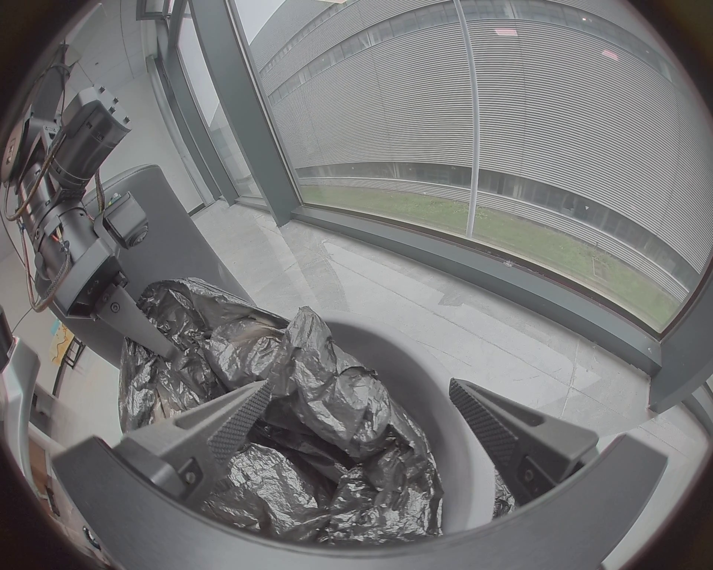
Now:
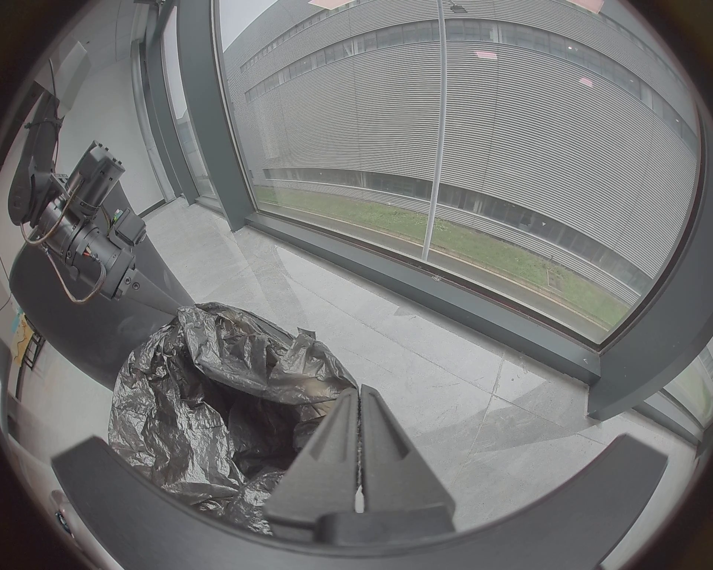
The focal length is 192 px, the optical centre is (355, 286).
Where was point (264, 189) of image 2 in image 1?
[309, 182]
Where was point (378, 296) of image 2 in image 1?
[447, 285]
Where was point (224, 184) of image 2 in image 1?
[268, 179]
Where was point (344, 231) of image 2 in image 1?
[400, 218]
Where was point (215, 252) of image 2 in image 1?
[263, 247]
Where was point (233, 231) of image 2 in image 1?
[279, 225]
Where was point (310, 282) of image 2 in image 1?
[371, 272]
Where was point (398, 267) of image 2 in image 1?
[465, 253]
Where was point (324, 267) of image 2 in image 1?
[383, 256]
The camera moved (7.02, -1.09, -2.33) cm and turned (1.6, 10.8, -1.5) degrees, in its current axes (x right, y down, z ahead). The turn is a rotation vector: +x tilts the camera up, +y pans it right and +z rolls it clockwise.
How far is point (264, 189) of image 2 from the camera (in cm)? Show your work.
Match in image 1: (309, 182)
Lens distortion: too large to triangulate
Depth by eye ≈ 72.8 cm
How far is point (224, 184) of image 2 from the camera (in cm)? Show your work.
Match in image 1: (268, 179)
Lens distortion: too large to triangulate
Depth by eye ≈ 66.6 cm
